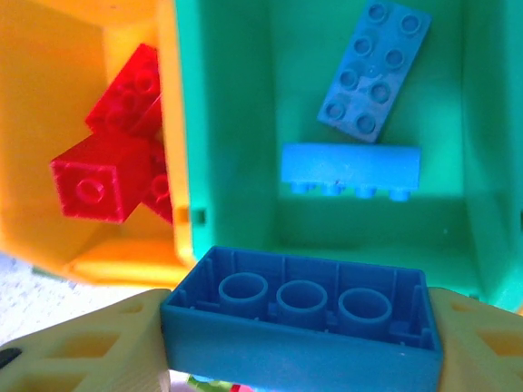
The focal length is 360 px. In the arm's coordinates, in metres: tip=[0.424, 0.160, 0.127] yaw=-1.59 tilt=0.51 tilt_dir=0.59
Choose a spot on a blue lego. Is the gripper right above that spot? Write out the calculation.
Blue lego: at (300, 319)
Where the gripper would land: (297, 309)
Error right in the picture ≈ 0.005 m
Error up in the picture ≈ 0.005 m (measured parallel to the ground, though from here the point appears below the landing spot)
Picture right, in the arm's axes = (cos(yaw), sin(yaw)) = (cos(-1.59), sin(-1.59)) = (-0.019, -1.000)
Picture up, in the arm's axes = (-sin(yaw), cos(yaw)) = (1.000, -0.019)
Move = error right × picture right + error up × picture up = 0.005 × (-0.019, -1.000) + 0.005 × (1.000, -0.019) = (0.005, -0.005) m
New position = tip + move = (0.424, 0.160) + (0.005, -0.005) = (0.429, 0.155) m
Length of the move = √(0.005² + (-0.005)²) = 0.007 m
Lined up (within 0.02 m)? 0.007 < 0.02, so yes
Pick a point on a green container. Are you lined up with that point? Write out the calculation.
Green container: at (227, 138)
Where the gripper would land: (297, 309)
Error right in the picture ≈ -0.045 m
Error up in the picture ≈ 0.048 m
Picture right, in the arm's axes = (cos(yaw), sin(yaw)) = (cos(-1.59), sin(-1.59)) = (-0.019, -1.000)
Picture up, in the arm's axes = (-sin(yaw), cos(yaw)) = (1.000, -0.019)
Move = error right × picture right + error up × picture up = -0.045 × (-0.019, -1.000) + 0.048 × (1.000, -0.019) = (0.049, 0.044) m
New position = tip + move = (0.424, 0.160) + (0.049, 0.044) = (0.473, 0.204) m
Length of the move = √(0.049² + 0.044²) = 0.066 m
Lined up (within 0.02 m)? 0.066 ≥ 0.02, so no
